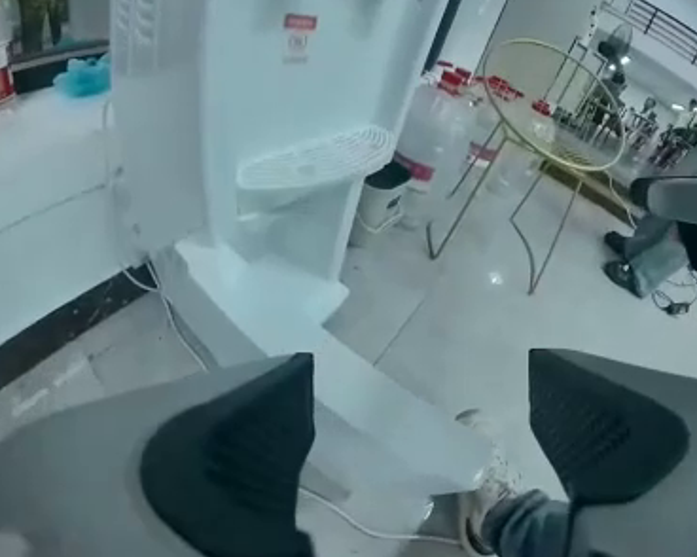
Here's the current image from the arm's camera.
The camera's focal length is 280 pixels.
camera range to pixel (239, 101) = 19.3 centimetres.
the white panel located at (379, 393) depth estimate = 19.8 centimetres.
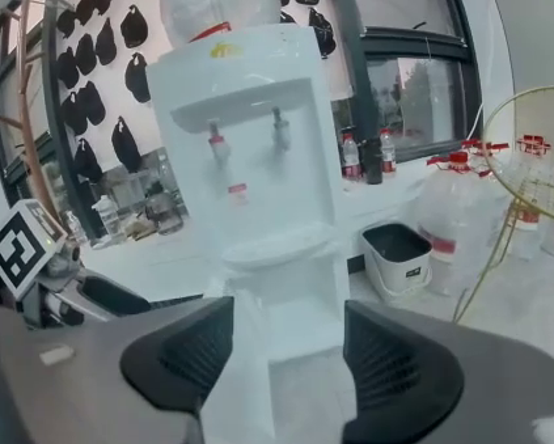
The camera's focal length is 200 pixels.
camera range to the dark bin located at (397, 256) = 68.7 centimetres.
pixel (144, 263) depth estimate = 80.6 centimetres.
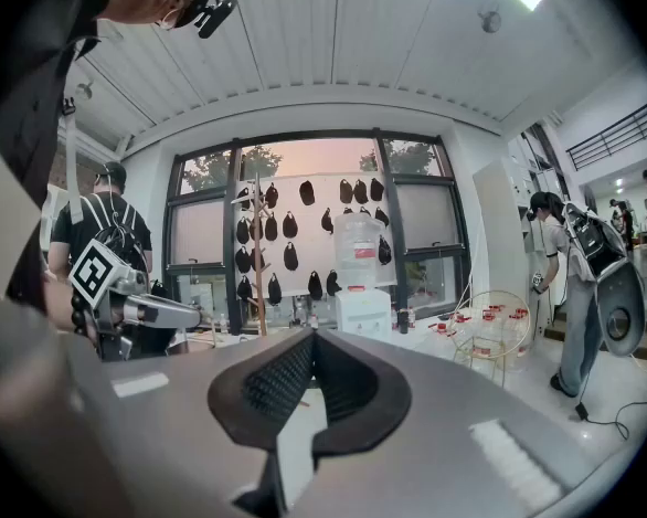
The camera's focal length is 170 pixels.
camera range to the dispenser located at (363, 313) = 95.0 centimetres.
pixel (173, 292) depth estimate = 160.2 centimetres.
